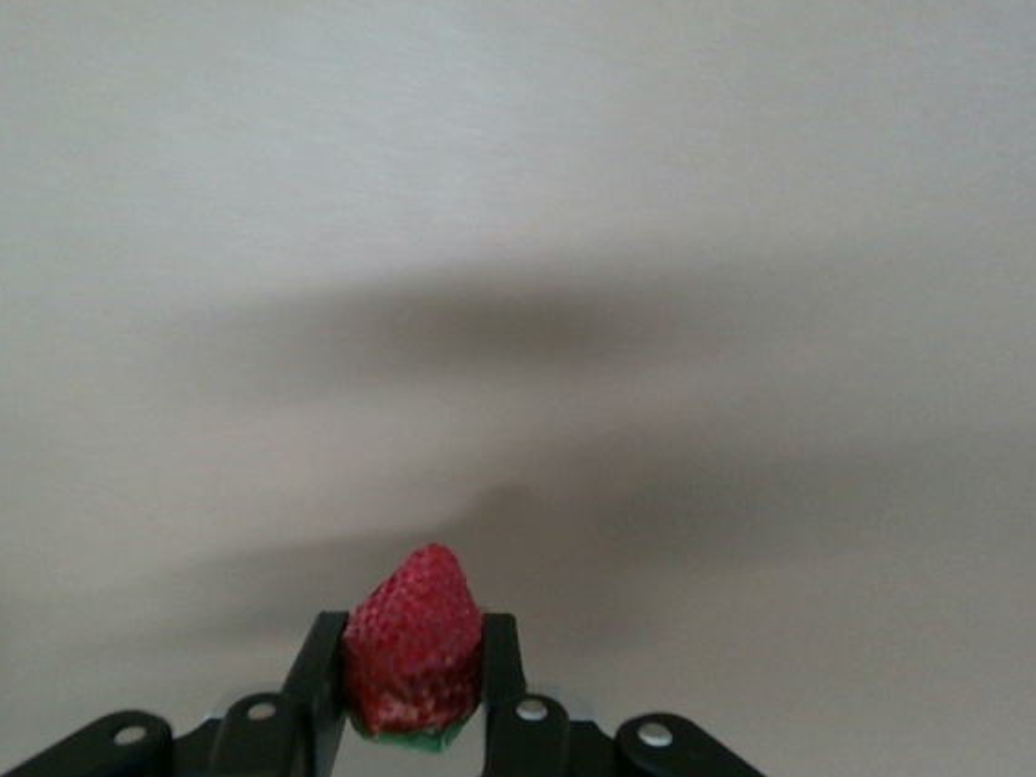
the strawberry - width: 1.1 inches
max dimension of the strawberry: 1.6 inches
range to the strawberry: 5.6 inches
